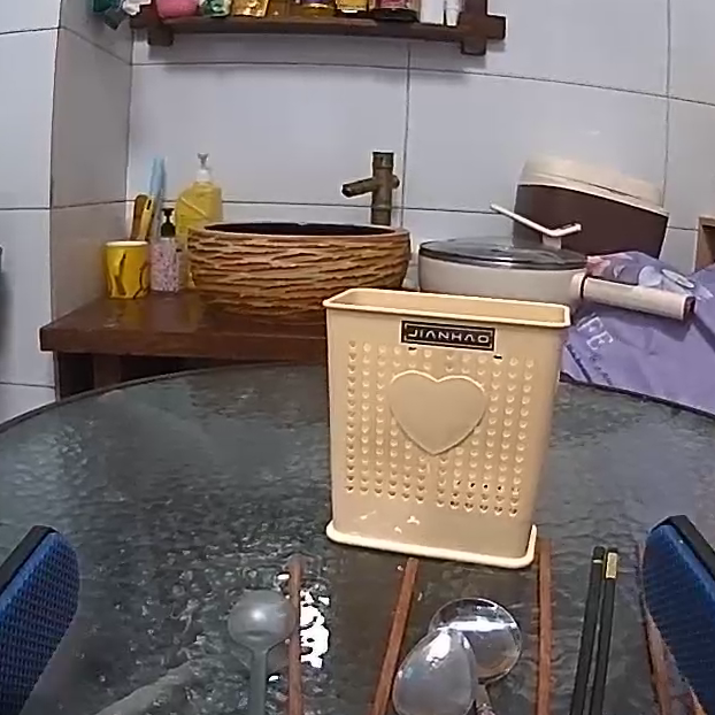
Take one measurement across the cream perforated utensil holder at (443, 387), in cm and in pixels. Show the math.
Physical span ≈ 13.2 cm
Edge pixels: (330, 418), (548, 436)
Span in the image = √((548 − 330)² + (436 − 418)²) = 219 px
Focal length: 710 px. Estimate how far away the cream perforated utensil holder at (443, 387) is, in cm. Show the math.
Depth = focal length × physical span / span in the image = 710 × 13.2 / 219 = 42.8 cm
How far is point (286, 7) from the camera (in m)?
1.325
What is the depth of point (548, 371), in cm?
38.4
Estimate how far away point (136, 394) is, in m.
0.733
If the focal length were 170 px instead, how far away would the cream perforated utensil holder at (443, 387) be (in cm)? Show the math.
Depth = focal length × physical span / span in the image = 170 × 13.2 / 219 = 10.2 cm
